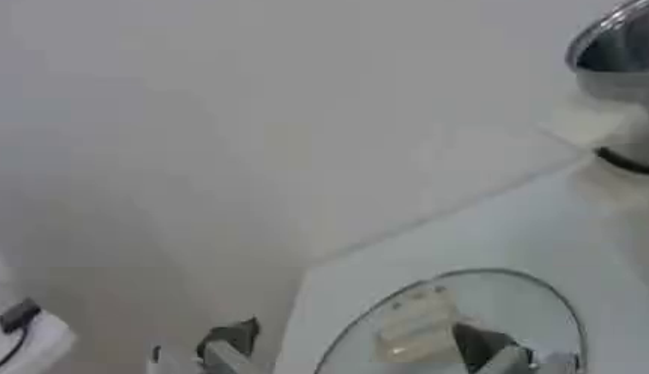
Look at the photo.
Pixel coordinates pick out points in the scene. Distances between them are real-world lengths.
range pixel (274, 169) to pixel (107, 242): 346 mm
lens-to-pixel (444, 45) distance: 668 mm
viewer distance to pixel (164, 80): 745 mm
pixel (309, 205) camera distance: 792 mm
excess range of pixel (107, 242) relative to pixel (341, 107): 157 mm
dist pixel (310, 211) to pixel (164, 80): 296 mm
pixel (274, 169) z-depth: 776 mm
